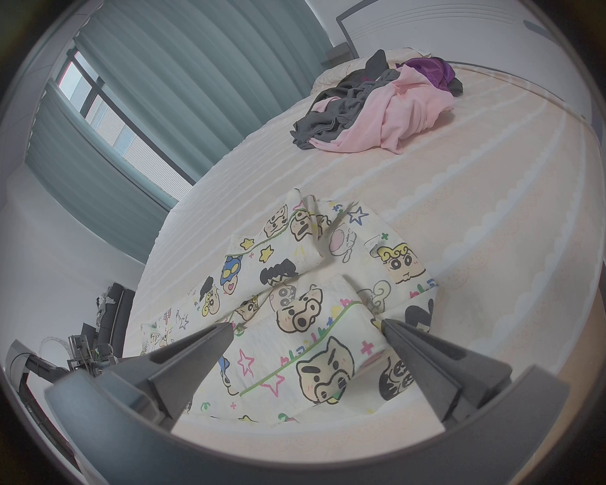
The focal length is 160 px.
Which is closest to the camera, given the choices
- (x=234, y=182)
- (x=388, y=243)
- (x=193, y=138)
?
(x=388, y=243)

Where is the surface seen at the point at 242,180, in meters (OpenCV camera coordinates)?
(-0.185, -0.193, 0.471)

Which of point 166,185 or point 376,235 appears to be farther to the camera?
point 166,185

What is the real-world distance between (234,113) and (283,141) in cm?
106.3

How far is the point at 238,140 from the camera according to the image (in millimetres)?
1242

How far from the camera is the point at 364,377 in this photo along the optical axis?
0.10 m

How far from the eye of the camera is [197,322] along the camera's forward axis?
23.1 centimetres

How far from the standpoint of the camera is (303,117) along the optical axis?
0.39m

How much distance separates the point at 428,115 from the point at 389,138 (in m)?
0.08

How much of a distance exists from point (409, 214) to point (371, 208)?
0.04 meters

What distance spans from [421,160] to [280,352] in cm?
27.9

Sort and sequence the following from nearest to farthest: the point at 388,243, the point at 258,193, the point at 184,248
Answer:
the point at 388,243, the point at 258,193, the point at 184,248

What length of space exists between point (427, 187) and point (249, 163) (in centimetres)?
56.3

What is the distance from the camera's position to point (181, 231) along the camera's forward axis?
0.58 m

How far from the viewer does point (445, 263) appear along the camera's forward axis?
0.11 m

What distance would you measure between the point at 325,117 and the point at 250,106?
1265 mm

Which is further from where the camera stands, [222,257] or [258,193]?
[258,193]

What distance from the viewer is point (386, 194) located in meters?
0.18

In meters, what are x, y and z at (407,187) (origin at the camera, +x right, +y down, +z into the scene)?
(0.128, -0.068, 0.172)

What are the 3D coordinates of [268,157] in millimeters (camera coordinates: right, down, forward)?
(-103, -261, 462)

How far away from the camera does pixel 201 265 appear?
32.3 centimetres

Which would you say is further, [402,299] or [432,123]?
[432,123]

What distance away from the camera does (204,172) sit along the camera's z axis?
137.3 centimetres
